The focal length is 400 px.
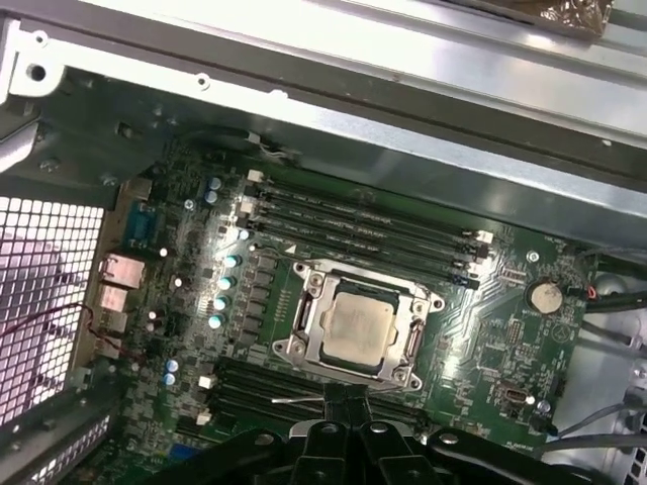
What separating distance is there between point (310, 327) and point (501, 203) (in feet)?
0.447

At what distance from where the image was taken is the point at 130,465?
244 mm

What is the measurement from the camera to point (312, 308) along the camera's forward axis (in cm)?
26.0

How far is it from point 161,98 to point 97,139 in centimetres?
3.2

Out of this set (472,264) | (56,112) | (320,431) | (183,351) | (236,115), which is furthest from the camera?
(183,351)

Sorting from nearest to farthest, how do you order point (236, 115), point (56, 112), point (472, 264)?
point (56, 112) < point (236, 115) < point (472, 264)

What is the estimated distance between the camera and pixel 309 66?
0.374 feet

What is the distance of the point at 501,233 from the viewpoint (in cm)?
26.2

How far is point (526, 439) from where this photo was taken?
0.875 feet

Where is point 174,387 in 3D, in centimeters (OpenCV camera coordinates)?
(-9.9, 9.5, 27.0)

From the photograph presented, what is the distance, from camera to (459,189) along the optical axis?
0.201 meters

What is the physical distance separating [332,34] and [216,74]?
199mm

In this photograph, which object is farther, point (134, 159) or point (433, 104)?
point (134, 159)

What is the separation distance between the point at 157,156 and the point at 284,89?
0.434 ft

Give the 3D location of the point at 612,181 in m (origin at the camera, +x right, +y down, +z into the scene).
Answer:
(0.084, -0.019, 0.114)

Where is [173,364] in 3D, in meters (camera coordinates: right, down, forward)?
(-0.097, 0.077, 0.262)

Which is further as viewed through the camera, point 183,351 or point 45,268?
point 183,351

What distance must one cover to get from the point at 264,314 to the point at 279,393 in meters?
0.054

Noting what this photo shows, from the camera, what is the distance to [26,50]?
11.8 centimetres

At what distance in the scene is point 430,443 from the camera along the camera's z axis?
0.352 feet

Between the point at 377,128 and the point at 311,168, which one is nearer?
the point at 377,128

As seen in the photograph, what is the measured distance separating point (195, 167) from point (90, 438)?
0.590ft

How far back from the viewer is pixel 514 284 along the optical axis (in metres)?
0.263
